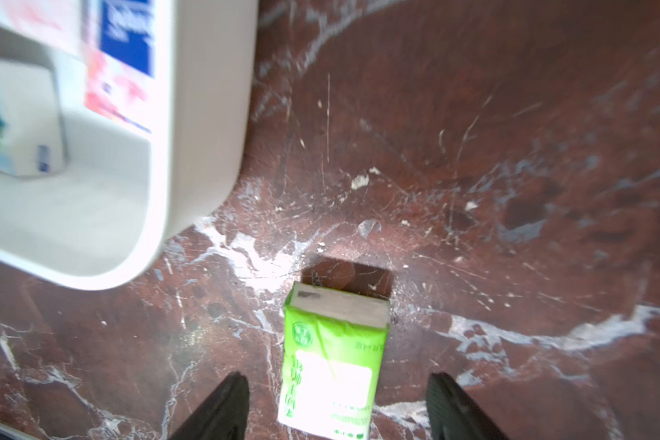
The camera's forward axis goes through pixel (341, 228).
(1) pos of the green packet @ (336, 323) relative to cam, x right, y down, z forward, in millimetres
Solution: 0, 41, 126
